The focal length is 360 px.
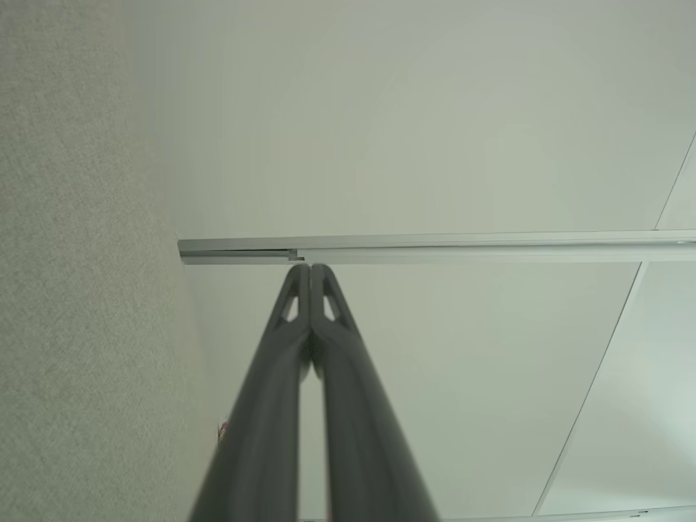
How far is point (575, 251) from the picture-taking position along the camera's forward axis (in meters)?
0.78

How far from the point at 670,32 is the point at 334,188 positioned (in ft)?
2.07

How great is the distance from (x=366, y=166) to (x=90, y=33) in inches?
19.19

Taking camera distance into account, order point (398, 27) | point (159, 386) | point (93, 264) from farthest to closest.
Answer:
point (398, 27) > point (159, 386) > point (93, 264)

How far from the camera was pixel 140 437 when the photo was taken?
0.28 metres

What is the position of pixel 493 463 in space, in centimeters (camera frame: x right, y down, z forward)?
(42.6, 59.7, 108.9)

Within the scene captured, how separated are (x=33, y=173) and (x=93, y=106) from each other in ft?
0.27

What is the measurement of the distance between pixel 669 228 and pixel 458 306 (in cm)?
46.0

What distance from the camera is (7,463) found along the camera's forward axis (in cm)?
15.9

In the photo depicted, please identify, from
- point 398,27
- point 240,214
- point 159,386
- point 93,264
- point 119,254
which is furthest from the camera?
point 240,214

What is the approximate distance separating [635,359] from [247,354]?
945 millimetres

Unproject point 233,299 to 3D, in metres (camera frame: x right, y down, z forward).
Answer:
(-0.257, 0.087, 0.785)

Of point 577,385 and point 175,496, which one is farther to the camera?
point 577,385

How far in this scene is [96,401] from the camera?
22.7cm

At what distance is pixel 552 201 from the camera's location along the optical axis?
726mm

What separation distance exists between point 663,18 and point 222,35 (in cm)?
73.4

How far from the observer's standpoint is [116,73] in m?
0.27

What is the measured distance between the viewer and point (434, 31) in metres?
0.57

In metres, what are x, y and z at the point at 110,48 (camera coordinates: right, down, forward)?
(-0.187, -0.169, 0.256)

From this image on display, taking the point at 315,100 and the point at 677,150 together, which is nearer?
the point at 315,100

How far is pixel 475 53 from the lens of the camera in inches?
23.39

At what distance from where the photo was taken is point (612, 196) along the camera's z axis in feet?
2.40

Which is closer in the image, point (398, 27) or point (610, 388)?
point (398, 27)
